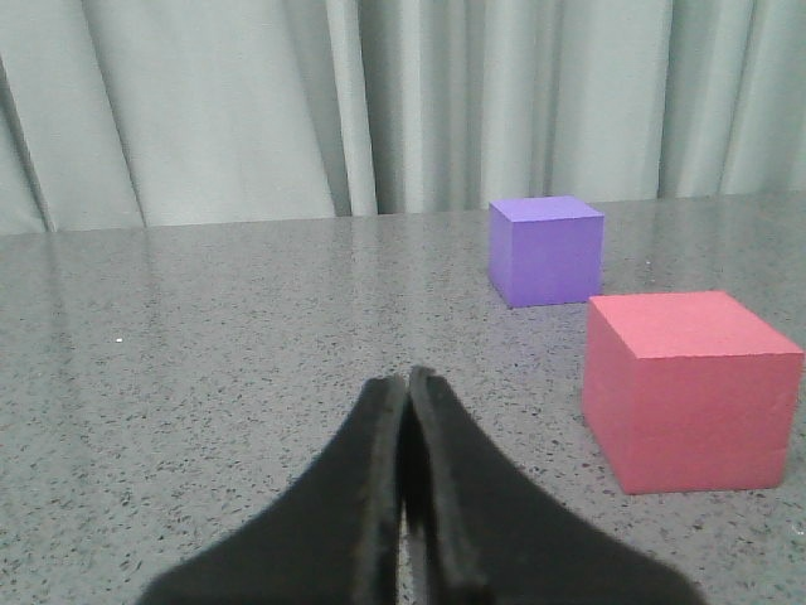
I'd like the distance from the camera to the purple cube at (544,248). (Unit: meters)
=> 0.400 meters
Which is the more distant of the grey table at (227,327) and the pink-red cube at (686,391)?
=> the grey table
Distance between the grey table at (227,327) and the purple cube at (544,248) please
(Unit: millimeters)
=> 212 millimeters
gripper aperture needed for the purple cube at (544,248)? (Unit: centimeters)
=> 8.0 centimeters
